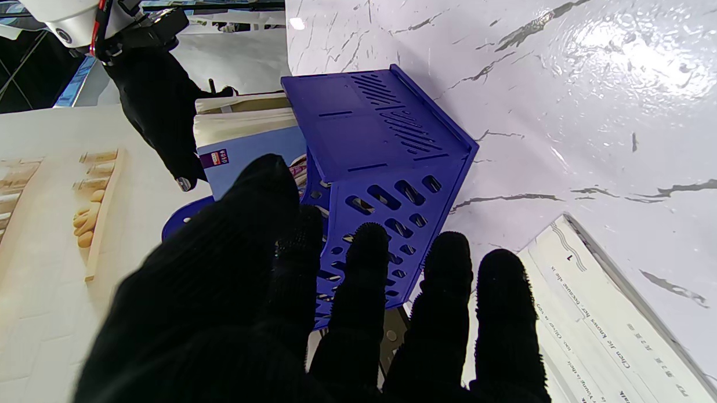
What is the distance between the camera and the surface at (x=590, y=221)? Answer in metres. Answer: It's 0.183 metres away.
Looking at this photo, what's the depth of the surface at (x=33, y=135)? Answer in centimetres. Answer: Estimated at 93.0 centimetres.
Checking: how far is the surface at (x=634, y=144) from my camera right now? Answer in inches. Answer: The surface at (x=634, y=144) sits about 6.1 inches away.
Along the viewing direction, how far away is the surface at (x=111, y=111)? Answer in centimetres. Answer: Depth: 104.6 centimetres.
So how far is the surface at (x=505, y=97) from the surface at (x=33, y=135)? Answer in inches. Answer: 52.0 inches
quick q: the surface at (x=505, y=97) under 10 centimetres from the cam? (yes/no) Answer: No.
